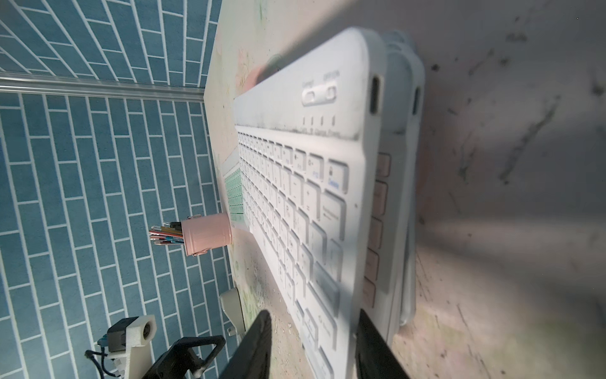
### Please compute the straight-line distance between the point at <462, 267> and the point at <339, 84>. Answer in millimetres. Leave out the unit.
91

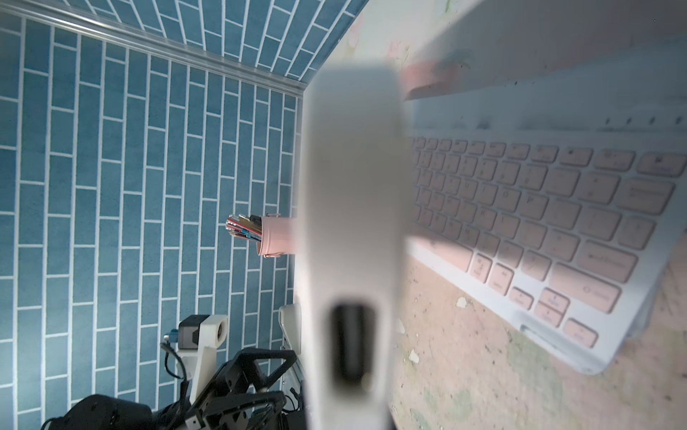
### Please compute the straight-line distance between the point at <144, 202> and the point at <232, 324>. Answer in millimetres. Leave out the unit.
374

